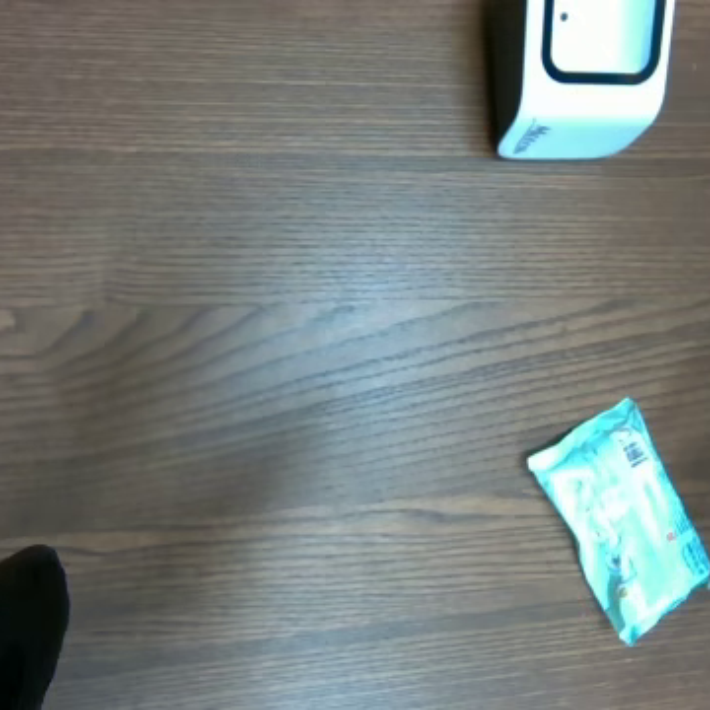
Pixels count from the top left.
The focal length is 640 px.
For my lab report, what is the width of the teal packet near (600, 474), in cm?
About 7.4 centimeters.
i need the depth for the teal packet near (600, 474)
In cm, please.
Approximately 40.8 centimeters.
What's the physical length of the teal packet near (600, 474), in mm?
Looks like 136 millimeters.
